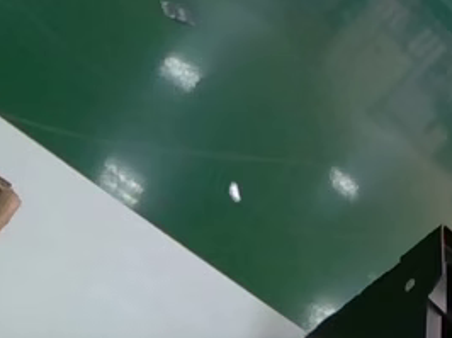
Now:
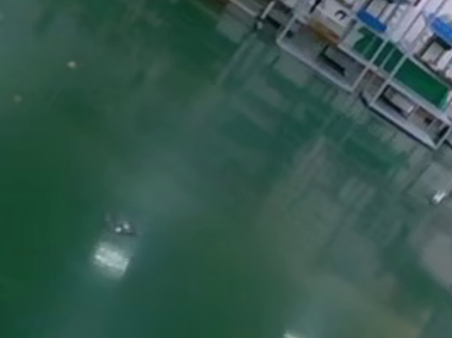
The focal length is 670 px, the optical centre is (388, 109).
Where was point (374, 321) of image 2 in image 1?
[415, 163]
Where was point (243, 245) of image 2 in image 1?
[298, 63]
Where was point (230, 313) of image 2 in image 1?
[273, 121]
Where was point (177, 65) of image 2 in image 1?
out of view
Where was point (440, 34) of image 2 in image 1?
out of view
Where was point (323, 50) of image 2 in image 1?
out of view
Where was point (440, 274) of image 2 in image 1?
out of view
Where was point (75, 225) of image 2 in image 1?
[134, 6]
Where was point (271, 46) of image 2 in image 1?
out of view
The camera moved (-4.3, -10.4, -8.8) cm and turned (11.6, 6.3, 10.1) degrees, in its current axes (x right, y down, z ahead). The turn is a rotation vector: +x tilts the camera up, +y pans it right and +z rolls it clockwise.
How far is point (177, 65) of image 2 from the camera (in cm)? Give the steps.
Same point in image 1: out of view, so can't triangulate
Estimated depth ≈ 408.9 cm
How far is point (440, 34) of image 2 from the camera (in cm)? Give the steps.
Same point in image 1: out of view, so can't triangulate
Estimated depth ≈ 709.4 cm
